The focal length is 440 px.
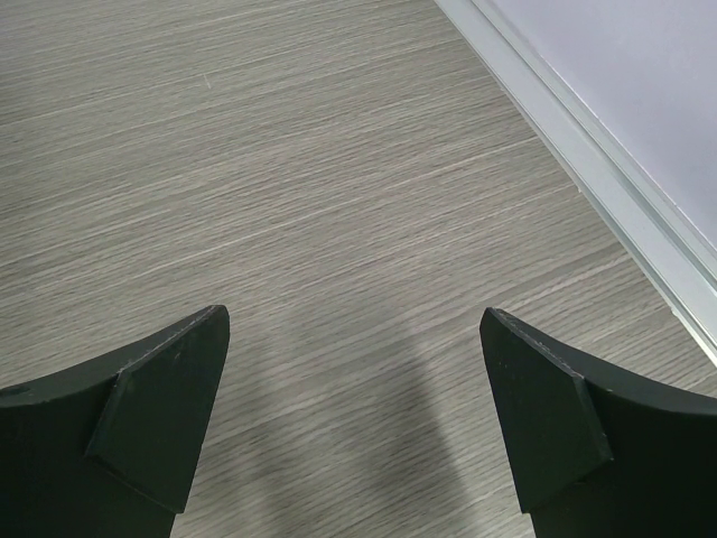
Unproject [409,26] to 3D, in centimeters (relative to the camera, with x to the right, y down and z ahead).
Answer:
(3.5, -17.1, 30.7)

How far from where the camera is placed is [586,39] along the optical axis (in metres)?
0.310

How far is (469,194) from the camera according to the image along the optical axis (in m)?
0.243

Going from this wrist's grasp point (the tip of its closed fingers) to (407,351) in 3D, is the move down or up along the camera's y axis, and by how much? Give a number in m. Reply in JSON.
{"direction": "down", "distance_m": 0.020}

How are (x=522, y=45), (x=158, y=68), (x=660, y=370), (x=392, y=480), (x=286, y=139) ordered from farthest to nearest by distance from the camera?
(x=522, y=45) > (x=158, y=68) > (x=286, y=139) > (x=660, y=370) > (x=392, y=480)

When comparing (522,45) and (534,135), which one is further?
(522,45)

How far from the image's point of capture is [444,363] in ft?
0.656

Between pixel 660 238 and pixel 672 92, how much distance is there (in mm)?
101

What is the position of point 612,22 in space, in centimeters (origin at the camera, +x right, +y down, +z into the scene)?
(16.9, -16.5, 29.1)

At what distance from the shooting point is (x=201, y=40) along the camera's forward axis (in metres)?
0.288

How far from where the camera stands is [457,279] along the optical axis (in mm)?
219

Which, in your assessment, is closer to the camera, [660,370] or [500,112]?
[660,370]

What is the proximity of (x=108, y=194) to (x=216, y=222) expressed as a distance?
0.202 ft

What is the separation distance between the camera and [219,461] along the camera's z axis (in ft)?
0.583

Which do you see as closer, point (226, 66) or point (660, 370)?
point (660, 370)

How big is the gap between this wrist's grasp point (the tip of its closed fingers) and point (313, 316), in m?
0.061

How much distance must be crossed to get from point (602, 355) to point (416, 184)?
0.416 ft

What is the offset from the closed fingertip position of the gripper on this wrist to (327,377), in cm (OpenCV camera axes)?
(-1.2, 3.0, 4.6)

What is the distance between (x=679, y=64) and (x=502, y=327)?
9.75 inches

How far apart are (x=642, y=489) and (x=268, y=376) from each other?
0.154m

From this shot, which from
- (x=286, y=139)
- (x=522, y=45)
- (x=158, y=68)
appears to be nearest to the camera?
(x=286, y=139)

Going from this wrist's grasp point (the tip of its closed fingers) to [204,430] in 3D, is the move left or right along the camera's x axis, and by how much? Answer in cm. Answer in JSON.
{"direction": "left", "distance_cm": 4.3}

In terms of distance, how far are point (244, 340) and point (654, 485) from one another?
167mm

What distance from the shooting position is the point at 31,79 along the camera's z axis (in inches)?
10.45

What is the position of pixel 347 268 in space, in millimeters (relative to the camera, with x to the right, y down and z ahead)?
(-6, 0, 219)

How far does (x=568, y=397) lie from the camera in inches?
3.45

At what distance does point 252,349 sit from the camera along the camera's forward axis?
0.652 ft
